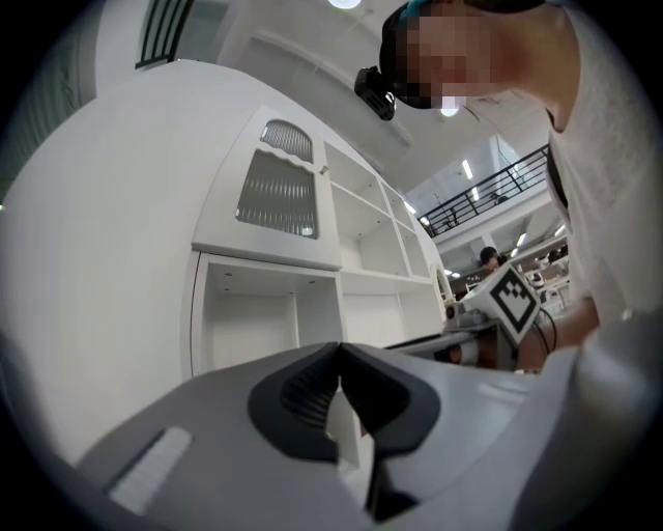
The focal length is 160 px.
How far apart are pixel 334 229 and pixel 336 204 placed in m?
0.268

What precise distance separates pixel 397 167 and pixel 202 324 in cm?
485.1

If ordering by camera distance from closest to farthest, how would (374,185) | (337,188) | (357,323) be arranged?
(337,188) → (357,323) → (374,185)

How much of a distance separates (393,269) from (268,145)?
0.667m

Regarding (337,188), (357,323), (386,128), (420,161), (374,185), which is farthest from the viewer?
(420,161)

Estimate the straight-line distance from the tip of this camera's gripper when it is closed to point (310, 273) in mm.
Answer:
226

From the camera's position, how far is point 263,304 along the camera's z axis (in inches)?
18.00

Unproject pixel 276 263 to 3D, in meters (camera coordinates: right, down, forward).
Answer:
(-0.109, -0.006, 0.281)

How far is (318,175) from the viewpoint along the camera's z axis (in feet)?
1.395

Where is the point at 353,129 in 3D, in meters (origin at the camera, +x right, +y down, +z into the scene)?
(0.444, -3.190, 2.899)

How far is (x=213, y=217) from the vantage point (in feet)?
0.707

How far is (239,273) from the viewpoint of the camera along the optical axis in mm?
266

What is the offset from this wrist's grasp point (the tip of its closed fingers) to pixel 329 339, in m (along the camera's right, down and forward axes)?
(-0.019, 0.120, 0.245)

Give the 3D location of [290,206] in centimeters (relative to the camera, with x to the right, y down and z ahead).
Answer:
(-9.9, -13.6, 33.1)

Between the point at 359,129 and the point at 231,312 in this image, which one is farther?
the point at 359,129

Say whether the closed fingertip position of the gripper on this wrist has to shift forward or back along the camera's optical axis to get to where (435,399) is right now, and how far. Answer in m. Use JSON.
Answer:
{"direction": "back", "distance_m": 0.069}

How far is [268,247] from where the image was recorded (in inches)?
10.46

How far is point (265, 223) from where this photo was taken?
10.98 inches

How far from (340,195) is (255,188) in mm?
348

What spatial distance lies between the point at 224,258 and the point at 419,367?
0.925 feet

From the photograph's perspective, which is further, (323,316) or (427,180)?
(427,180)

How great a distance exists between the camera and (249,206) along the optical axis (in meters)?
0.266

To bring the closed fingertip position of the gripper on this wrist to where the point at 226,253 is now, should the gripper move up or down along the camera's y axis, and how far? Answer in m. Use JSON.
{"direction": "up", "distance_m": 0.076}

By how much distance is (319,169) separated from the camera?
0.441 metres

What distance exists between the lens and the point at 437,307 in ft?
2.550

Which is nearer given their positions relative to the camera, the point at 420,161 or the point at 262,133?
the point at 262,133

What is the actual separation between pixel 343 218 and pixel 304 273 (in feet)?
1.520
